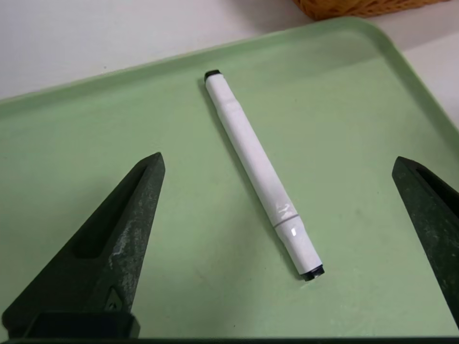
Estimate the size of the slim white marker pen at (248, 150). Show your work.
True size: about 15.0 cm
Edge pixels: (207, 73), (316, 277)
Apparent size = sqrt((316 - 207)^2 + (277 - 73)^2) = 231 px
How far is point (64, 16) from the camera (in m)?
0.229
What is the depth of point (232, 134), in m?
0.201
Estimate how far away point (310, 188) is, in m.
0.210
